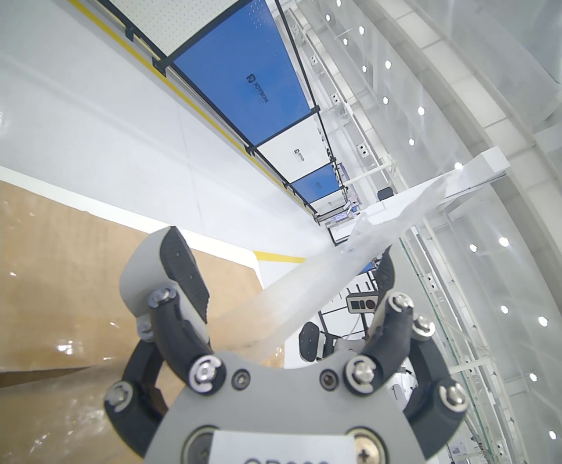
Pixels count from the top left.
Question: Is the point at (469, 282) less than 380 cm from the camera? Return a boolean.
Answer: false

Question: How far from the camera would you say the point at (151, 407) is in cm? Use a full sentence.
Answer: Along the camera's viewing axis, the point at (151, 407) is 7 cm out.

Question: How far off is the point at (235, 12) from whoever took this picture in cm? Use a full sentence.
Answer: From where the picture was taken, the point at (235, 12) is about 158 cm away.

Question: In terms of distance from the camera, by what margin does the point at (419, 45) exceed the point at (260, 70) in cm? Use a full sentence.
Answer: Relative to the camera, the point at (419, 45) is deeper than the point at (260, 70) by 259 cm.

Question: How much distance separates the camera from the point at (164, 123) in cm? Use a full sentence.
Answer: In this image, the depth of the point at (164, 123) is roughly 154 cm.

Question: Let me check the distance from the point at (469, 282) to the point at (419, 45). Report lengths in cm. Use a full sentence.
Answer: Measured in 3D, the distance from the point at (469, 282) to the point at (419, 45) is 635 cm.

Question: What's the distance to the point at (416, 314) from the camera position in cm? Use a full sentence.
Answer: The distance from the camera to the point at (416, 314) is 8 cm.

Question: Kindly provide the distance between the point at (151, 407) and the point at (164, 123). Report lengths in cm. Use a full sentence.
Answer: From the point at (151, 407) to the point at (164, 123) it is 192 cm.

